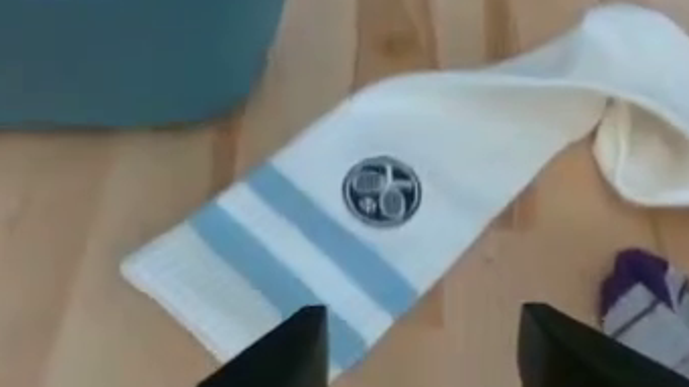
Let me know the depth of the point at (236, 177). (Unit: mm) Looks like 268 mm.
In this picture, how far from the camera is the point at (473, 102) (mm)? The camera is 294 mm from the point at (473, 102).
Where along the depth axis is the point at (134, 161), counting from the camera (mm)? The camera is 266 mm from the point at (134, 161).
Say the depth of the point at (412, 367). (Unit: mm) The camera is 231 mm from the point at (412, 367).
